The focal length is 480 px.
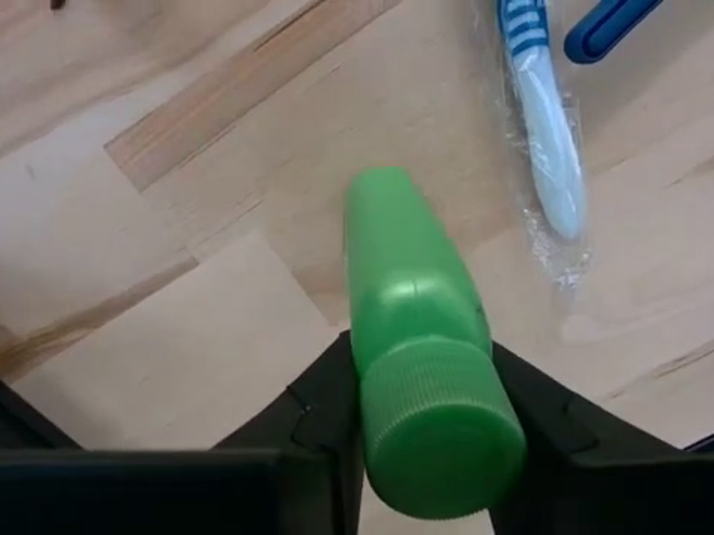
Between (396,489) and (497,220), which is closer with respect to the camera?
(396,489)

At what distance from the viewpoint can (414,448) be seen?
6.6 cm

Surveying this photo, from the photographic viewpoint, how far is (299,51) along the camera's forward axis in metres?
0.13

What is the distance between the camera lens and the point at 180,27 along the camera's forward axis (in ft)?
0.42

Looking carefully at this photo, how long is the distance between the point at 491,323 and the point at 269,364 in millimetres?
83

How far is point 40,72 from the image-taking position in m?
0.13

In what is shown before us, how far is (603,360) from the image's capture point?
18.9cm

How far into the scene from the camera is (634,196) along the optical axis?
16.0 centimetres

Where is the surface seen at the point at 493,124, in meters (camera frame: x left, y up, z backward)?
(-0.041, 0.043, -0.146)

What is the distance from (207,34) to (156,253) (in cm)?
6.7

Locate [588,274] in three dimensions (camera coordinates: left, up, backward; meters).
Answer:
(-0.083, -0.002, -0.172)

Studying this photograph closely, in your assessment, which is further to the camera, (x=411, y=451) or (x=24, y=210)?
(x=24, y=210)

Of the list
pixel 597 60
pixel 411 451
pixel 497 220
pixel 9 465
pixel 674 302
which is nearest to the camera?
pixel 9 465

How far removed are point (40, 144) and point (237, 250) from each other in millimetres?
62

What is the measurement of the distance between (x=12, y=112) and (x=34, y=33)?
0.074ft

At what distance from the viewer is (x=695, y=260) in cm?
17.3

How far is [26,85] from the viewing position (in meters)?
0.13

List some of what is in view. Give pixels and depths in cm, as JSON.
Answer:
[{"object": "small green bottle", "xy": [400, 283], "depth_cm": 8.2}, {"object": "cap", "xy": [368, 391], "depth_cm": 7.4}, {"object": "toothbrush", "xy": [542, 134], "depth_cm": 14.3}]
